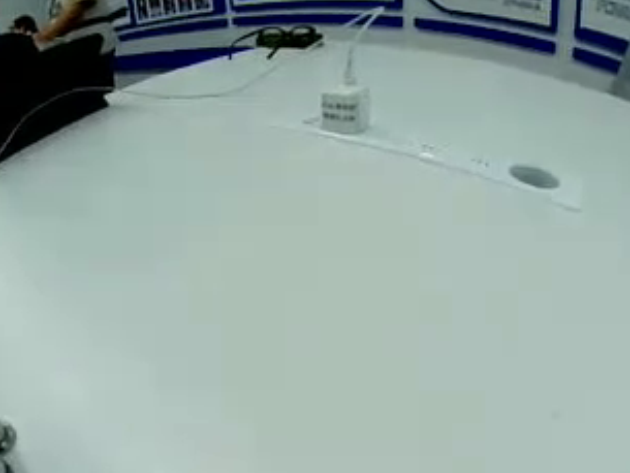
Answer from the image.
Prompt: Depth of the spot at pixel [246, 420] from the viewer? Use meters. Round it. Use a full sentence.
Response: In this image, the depth of the spot at pixel [246, 420] is roughly 0.14 m.

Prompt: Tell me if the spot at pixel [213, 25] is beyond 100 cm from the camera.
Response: yes

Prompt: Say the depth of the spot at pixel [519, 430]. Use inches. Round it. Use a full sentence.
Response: Relative to the camera, the spot at pixel [519, 430] sits at a depth of 5 in.

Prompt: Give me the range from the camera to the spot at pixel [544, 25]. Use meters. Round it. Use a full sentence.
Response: The spot at pixel [544, 25] has a depth from the camera of 1.58 m.

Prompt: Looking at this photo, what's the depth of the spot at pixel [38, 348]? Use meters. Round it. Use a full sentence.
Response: The distance between the lens and the spot at pixel [38, 348] is 0.17 m.

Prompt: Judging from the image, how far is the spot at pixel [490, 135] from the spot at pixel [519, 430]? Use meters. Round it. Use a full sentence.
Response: The spot at pixel [490, 135] and the spot at pixel [519, 430] sit about 0.32 m from each other.

